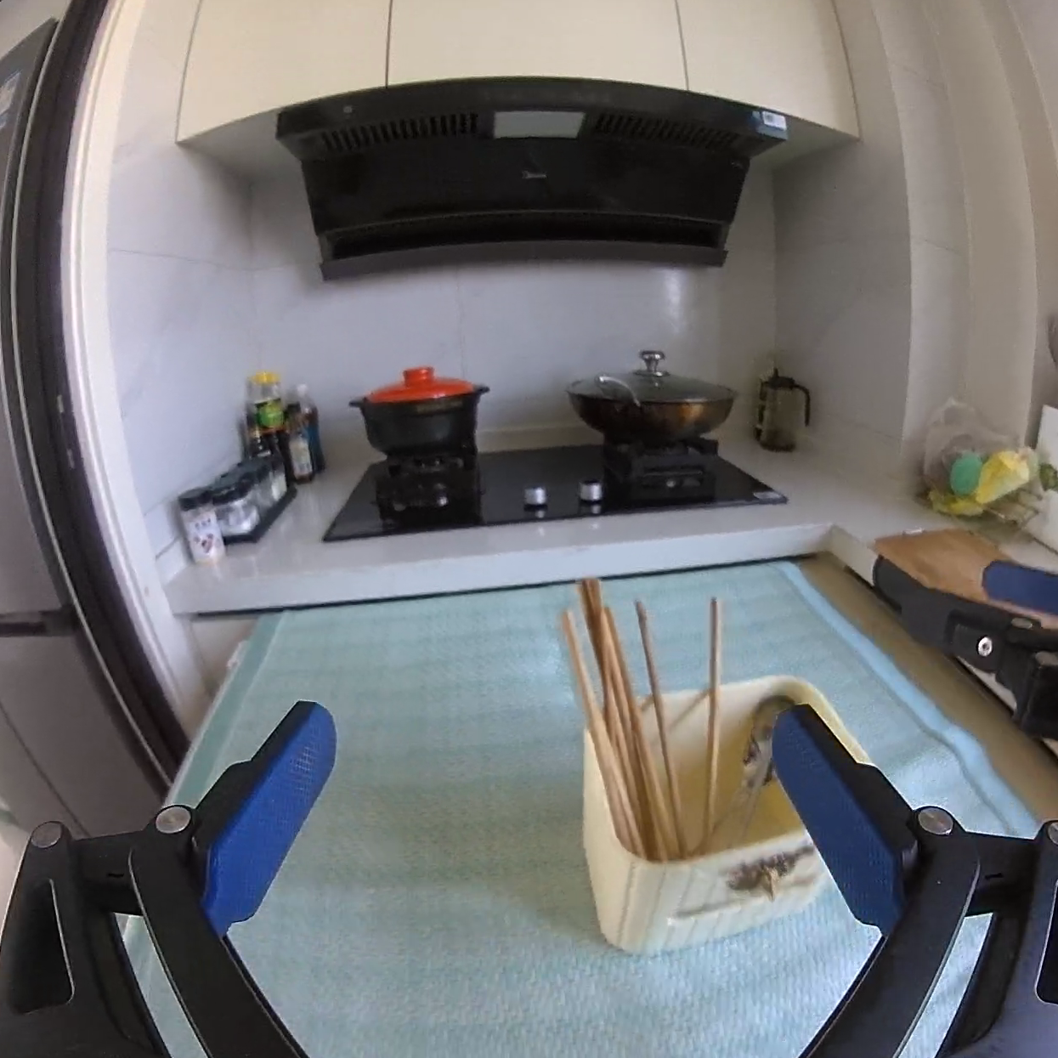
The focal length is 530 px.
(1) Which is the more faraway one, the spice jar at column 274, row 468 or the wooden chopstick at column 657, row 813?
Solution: the spice jar
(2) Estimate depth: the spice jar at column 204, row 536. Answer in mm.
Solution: 667 mm
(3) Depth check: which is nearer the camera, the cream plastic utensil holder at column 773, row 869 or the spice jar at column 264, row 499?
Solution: the cream plastic utensil holder
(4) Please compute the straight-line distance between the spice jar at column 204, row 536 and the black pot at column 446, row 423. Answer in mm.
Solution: 438 mm
